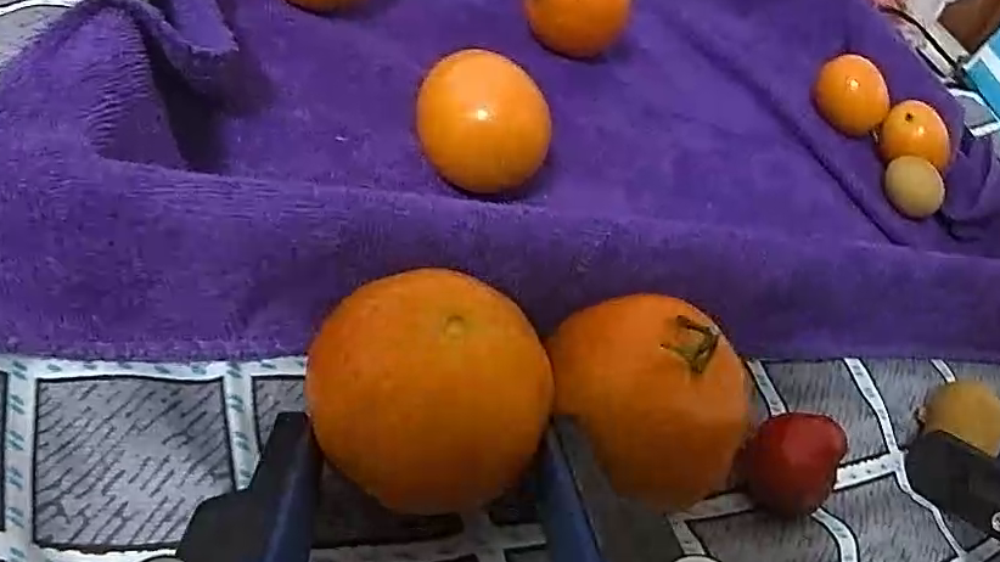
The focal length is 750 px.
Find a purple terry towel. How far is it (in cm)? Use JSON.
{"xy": [179, 176], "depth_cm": 11.9}
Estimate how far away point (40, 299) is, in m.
0.120
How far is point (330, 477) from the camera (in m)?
0.130
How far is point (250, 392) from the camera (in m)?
0.135
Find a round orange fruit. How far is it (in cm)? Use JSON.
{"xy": [483, 111], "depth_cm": 16.8}
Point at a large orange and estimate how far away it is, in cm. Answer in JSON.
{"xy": [428, 391], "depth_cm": 10.3}
